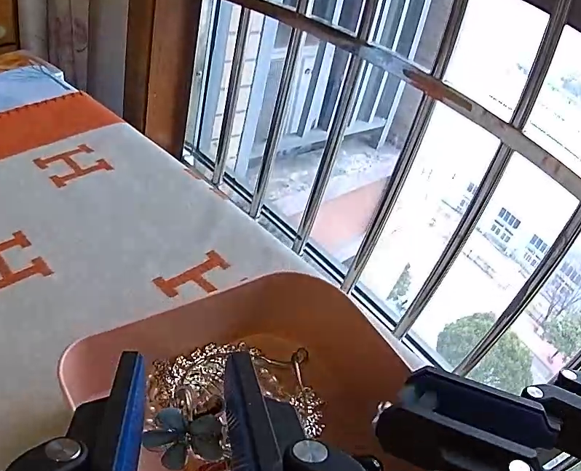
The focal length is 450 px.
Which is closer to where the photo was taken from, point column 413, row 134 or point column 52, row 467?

Point column 52, row 467.

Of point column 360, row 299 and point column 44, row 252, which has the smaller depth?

Point column 44, row 252.

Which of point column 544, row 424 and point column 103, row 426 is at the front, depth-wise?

Point column 103, row 426.

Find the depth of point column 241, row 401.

Around 97 mm.

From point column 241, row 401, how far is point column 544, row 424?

Around 100 mm.

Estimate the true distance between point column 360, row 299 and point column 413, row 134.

Around 298 mm.

